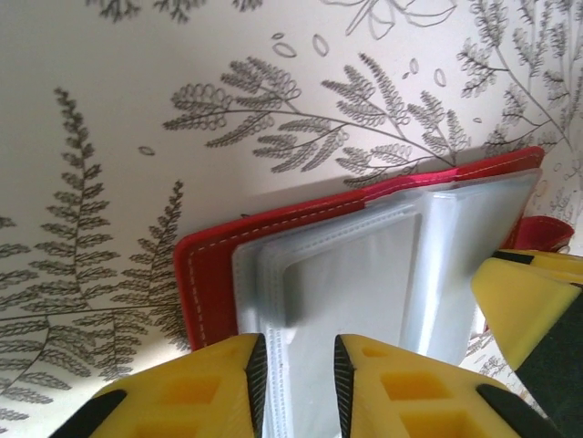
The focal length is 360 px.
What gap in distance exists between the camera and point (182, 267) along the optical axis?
3.43 inches

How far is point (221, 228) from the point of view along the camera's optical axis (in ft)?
0.296

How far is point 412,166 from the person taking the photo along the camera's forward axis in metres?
0.122

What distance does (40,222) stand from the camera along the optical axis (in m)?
0.071

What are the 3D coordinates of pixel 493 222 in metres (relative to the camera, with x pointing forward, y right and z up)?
(0.156, 0.088, -0.001)

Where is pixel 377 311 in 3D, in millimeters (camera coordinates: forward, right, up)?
(130, 30, -34)

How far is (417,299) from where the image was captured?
14.4 cm

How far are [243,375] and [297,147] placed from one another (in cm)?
5.7

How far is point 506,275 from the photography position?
0.134 meters

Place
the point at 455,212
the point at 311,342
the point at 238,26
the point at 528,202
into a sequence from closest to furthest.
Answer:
the point at 238,26
the point at 311,342
the point at 455,212
the point at 528,202

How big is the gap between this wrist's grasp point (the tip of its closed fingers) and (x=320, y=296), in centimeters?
2.0

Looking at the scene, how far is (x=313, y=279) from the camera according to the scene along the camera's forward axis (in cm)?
10.5

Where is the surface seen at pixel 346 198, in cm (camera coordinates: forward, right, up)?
(10.8, 1.6, 0.6)

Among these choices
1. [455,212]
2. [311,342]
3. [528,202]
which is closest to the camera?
[311,342]

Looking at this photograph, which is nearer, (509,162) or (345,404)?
(345,404)

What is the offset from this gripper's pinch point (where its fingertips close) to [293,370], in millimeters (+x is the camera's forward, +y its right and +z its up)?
(24, -2, -16)

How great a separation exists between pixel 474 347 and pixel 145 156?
0.211 m

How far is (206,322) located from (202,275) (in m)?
0.015

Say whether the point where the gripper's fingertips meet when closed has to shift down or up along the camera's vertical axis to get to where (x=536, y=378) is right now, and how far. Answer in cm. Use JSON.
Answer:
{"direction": "down", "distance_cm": 1.8}

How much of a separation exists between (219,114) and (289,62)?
22mm

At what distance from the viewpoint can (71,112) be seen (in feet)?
0.219

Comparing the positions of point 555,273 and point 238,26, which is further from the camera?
point 555,273

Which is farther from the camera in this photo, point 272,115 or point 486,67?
point 486,67

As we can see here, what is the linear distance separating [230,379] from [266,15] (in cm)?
7.7

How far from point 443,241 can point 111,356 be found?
118mm

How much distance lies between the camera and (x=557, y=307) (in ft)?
0.370

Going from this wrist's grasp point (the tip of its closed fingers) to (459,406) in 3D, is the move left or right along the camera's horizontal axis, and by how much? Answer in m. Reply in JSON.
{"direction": "right", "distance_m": 0.025}
